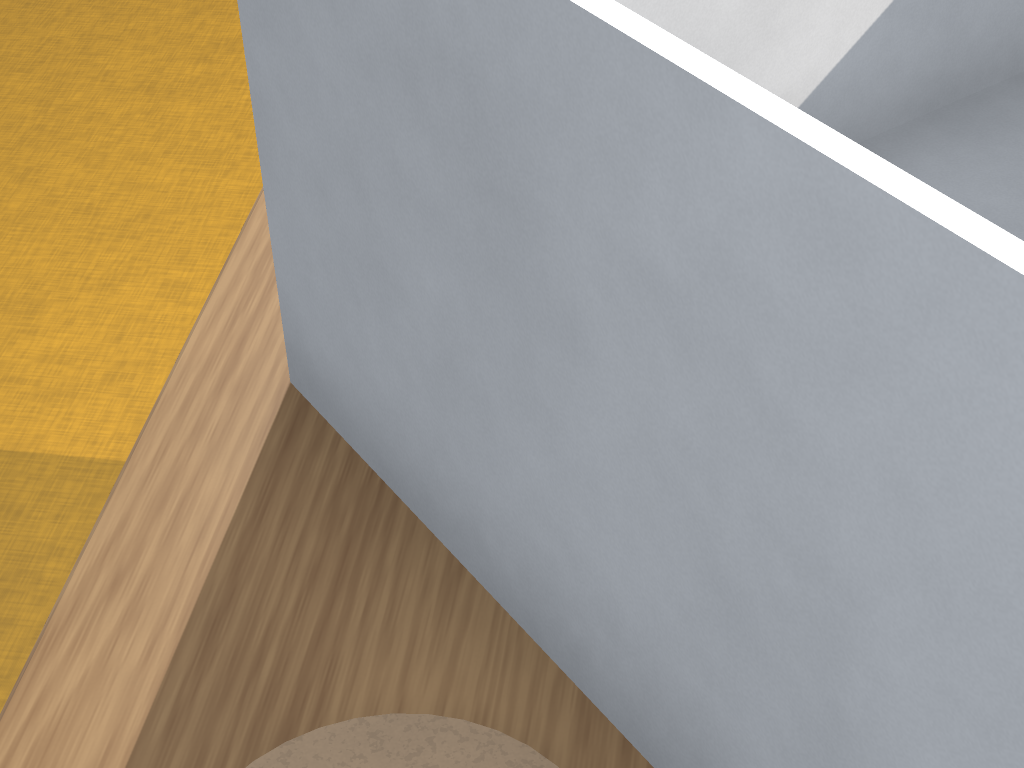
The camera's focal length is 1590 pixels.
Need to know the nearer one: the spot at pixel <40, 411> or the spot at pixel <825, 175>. It looks like the spot at pixel <825, 175> is nearer.
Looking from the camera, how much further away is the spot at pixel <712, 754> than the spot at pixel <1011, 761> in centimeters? My estimate is 8.2 cm.
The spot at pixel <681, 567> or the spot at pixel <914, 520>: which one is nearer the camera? I'd say the spot at pixel <914, 520>.
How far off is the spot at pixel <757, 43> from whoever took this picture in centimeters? Roughly 48.6 cm.
